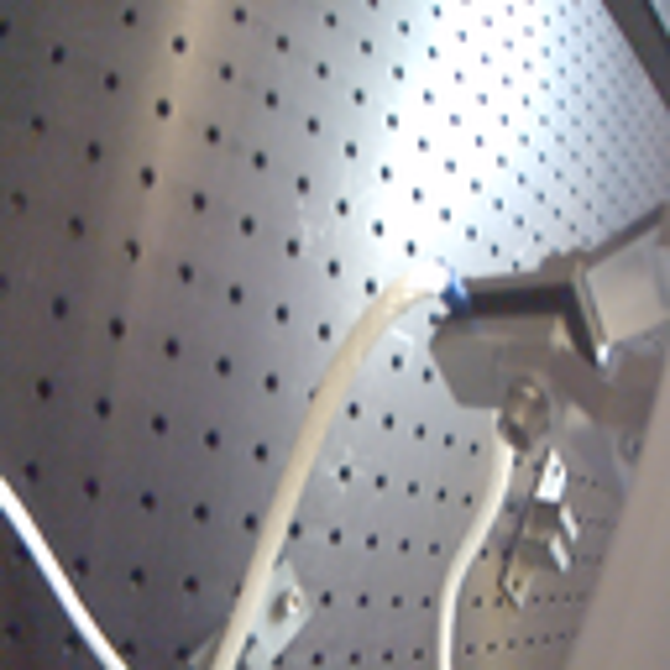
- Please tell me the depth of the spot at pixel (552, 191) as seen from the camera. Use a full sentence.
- Relative to the camera, the spot at pixel (552, 191) sits at a depth of 39.7 cm.
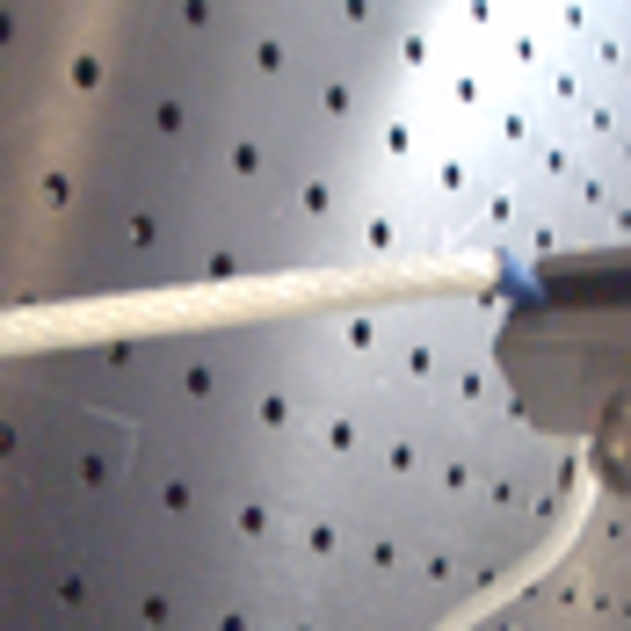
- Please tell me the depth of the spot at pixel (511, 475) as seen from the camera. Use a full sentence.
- Relative to the camera, the spot at pixel (511, 475) sits at a depth of 27.2 cm.
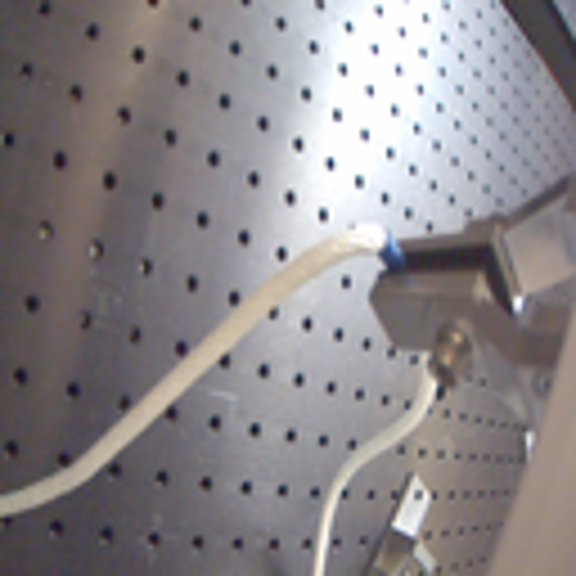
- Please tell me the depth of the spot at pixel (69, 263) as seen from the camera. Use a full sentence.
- Relative to the camera, the spot at pixel (69, 263) sits at a depth of 19.2 cm.
